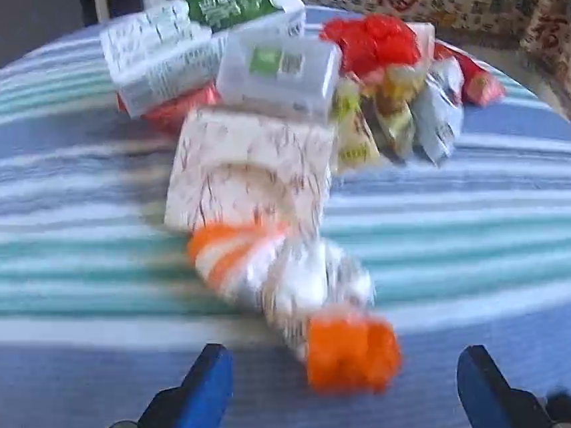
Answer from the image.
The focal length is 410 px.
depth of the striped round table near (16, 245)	7.6 inches.
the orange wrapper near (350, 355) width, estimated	1.5 inches.
